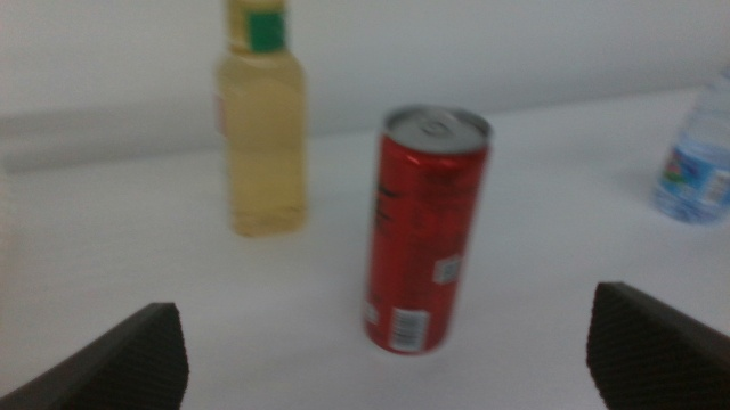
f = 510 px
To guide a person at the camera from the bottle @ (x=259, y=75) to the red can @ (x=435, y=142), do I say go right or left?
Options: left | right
right
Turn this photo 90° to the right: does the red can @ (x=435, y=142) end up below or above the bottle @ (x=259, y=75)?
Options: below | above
below
